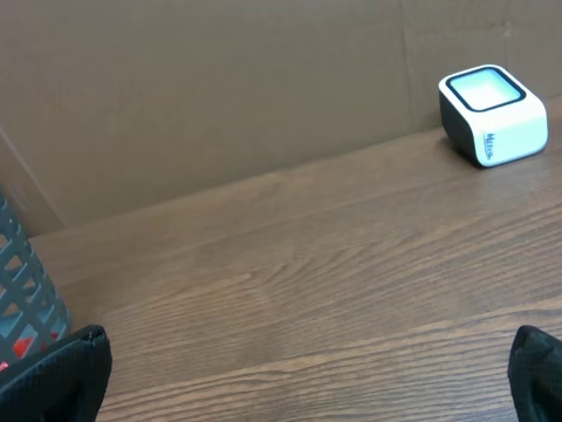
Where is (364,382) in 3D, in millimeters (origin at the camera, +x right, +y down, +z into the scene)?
(59, 121, 264)

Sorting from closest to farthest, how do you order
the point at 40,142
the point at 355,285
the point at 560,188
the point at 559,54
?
the point at 355,285 → the point at 560,188 → the point at 559,54 → the point at 40,142

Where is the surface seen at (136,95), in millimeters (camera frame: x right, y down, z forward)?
(-217, -174, 586)

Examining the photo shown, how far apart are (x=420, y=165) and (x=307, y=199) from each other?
15.9 centimetres

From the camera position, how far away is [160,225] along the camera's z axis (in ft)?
1.908

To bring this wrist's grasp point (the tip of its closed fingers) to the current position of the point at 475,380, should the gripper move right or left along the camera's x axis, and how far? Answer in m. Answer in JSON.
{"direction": "right", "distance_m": 0.123}

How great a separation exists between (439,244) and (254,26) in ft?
1.267

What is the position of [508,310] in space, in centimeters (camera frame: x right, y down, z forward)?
(17.2, 7.5, 27.5)

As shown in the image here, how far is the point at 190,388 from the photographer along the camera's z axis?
307 mm

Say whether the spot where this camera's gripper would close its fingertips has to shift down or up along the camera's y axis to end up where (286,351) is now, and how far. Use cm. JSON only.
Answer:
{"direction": "down", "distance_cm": 8.0}

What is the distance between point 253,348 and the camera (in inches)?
12.67

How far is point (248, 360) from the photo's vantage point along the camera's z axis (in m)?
0.313

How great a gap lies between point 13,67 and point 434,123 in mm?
638

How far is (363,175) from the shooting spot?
524 mm

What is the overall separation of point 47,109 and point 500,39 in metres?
0.684

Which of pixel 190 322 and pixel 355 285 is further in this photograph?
pixel 190 322

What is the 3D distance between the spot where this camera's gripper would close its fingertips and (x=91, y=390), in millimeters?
48

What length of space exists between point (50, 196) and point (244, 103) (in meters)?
0.381

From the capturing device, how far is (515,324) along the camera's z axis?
26.4 cm

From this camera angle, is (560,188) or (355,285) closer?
(355,285)

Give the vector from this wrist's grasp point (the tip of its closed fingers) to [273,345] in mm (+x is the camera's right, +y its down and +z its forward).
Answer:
(-11, 78, 224)

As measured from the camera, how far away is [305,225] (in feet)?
1.509

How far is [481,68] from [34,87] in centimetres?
63.7

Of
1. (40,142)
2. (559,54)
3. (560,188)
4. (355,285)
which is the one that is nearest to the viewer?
(355,285)

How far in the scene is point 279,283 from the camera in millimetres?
384

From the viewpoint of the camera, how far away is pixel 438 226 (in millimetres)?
382

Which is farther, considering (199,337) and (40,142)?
(40,142)
